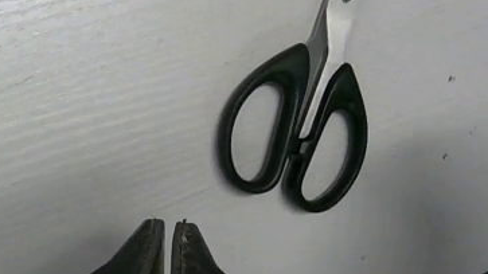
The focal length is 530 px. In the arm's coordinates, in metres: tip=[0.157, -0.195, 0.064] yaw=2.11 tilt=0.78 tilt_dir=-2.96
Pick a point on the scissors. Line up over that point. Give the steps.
Scissors: at (315, 82)
Spot straight below the gripper: (127, 195)
Error right in the picture ≈ 0.078 m
Error up in the picture ≈ 0.042 m
Picture right, in the arm's axes = (cos(yaw), sin(yaw)) = (cos(2.11), sin(2.11)) = (-0.513, 0.858)
Picture up, in the arm's axes = (-sin(yaw), cos(yaw)) = (-0.858, -0.513)
Move = error right × picture right + error up × picture up = 0.078 × (-0.513, 0.858) + 0.042 × (-0.858, -0.513) = (-0.076, 0.045) m
Goal = tip + move = (0.157, -0.195) + (-0.076, 0.045) = (0.081, -0.150) m
Distance to move = √((-0.076)² + 0.045²) = 0.088 m
Already lined up (within 0.02 m)? 0.088 ≥ 0.02, so no
